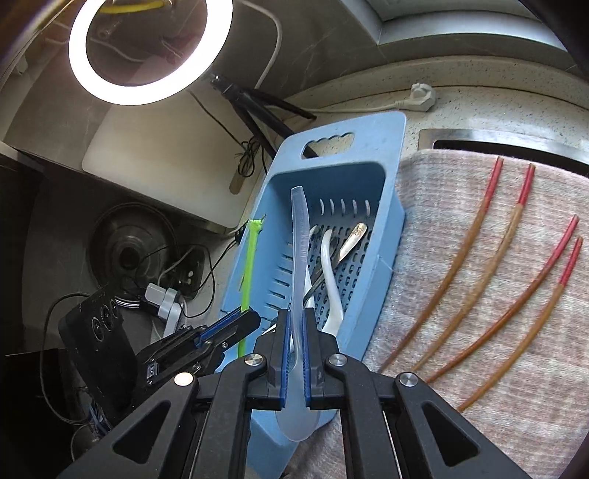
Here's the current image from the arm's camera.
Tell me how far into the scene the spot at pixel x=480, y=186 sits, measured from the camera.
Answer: 14.4 cm from the camera.
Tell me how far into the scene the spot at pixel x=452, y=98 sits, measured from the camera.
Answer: 19.9 cm from the camera.
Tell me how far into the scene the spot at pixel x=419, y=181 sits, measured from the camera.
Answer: 19.1 cm from the camera.
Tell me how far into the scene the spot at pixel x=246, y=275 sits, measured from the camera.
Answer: 18.8 cm from the camera.
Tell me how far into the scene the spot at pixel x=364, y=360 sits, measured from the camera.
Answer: 18.3 cm from the camera.
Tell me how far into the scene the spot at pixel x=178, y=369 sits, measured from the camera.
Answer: 13.4 cm from the camera.
